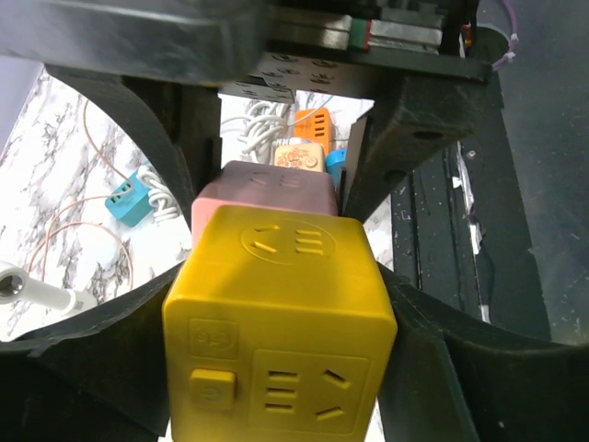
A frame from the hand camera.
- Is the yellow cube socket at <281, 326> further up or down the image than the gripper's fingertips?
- Down
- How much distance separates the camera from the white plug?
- About 358 mm
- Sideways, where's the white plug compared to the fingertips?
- Left by 275 mm
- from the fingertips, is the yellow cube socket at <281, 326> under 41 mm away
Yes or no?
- No
